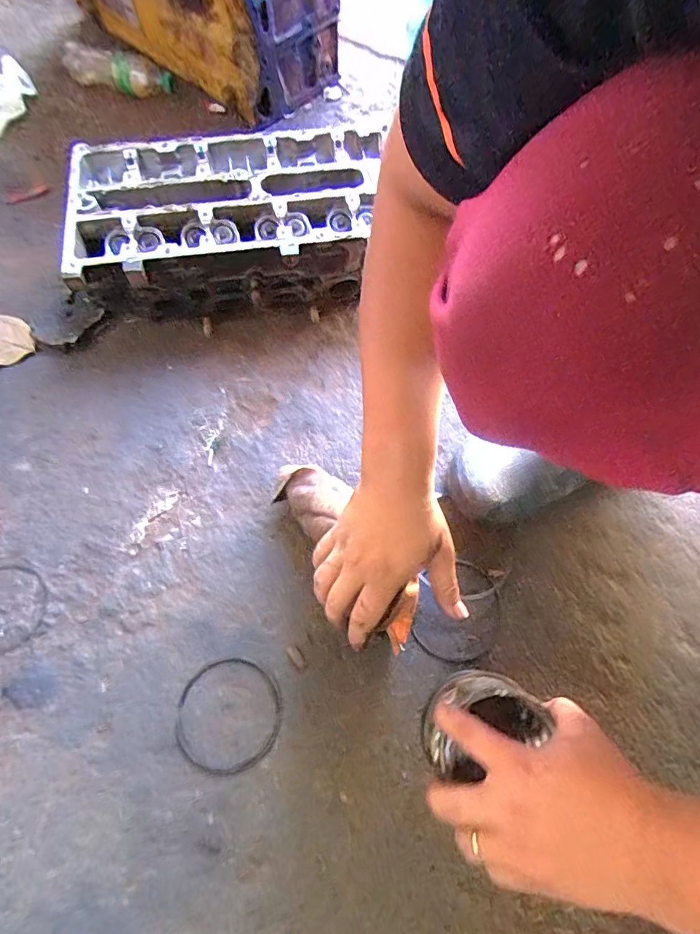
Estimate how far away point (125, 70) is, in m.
0.778
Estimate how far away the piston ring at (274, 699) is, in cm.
44.9
